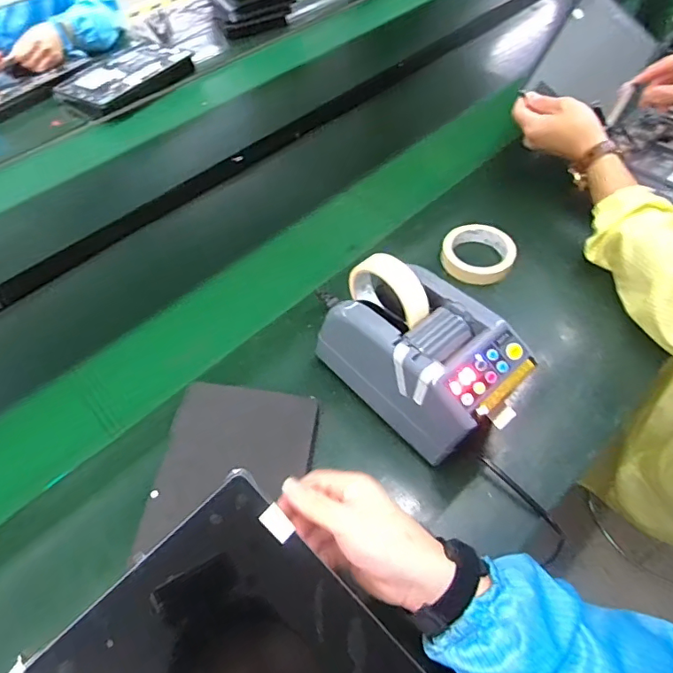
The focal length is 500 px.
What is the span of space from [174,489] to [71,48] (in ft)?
3.56

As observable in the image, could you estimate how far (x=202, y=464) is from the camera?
1.740 feet

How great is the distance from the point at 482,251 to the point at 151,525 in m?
0.56

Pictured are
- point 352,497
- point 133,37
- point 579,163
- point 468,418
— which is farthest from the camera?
point 133,37

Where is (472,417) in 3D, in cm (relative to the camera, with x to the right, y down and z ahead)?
(12.0, 7.1, 43.8)

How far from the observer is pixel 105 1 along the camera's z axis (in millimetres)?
1203

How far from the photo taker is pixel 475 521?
518 millimetres

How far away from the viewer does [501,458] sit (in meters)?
0.55

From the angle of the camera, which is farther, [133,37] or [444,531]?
[133,37]

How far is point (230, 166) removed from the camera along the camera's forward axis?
886 mm

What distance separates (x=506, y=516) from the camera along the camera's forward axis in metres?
0.52

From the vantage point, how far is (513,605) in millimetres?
344

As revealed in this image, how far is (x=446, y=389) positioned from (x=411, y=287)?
10.6 cm

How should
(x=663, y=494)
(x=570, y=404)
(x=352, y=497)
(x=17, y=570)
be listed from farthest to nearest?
(x=663, y=494)
(x=570, y=404)
(x=17, y=570)
(x=352, y=497)

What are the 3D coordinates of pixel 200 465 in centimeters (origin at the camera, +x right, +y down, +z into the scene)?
(-14.5, 13.7, 53.0)

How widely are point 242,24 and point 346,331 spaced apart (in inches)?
39.98

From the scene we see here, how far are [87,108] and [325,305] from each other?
0.73 m

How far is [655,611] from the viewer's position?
1114 mm

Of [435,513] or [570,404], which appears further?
[570,404]

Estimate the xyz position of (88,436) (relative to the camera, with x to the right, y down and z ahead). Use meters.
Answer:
(-0.371, 0.149, 0.746)

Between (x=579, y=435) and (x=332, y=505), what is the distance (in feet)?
1.09

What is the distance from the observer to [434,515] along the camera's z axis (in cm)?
51.5

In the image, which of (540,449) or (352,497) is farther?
(540,449)
